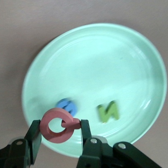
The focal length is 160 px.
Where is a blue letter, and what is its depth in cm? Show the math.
Position in the image: (66, 104)
Opposite edges: (58, 101), (76, 110)
Span in pixels = sqrt((76 - 58)**2 + (110 - 101)**2) = 20 px
Real span ~ 3.1 cm
Distance from the camera = focal length * real span / span in pixels = 160 * 3.1 / 20 = 24.8 cm
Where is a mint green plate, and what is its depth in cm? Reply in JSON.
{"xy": [103, 65], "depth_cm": 22.6}
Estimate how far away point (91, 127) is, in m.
0.253
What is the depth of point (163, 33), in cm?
22.7
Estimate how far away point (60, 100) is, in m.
0.232
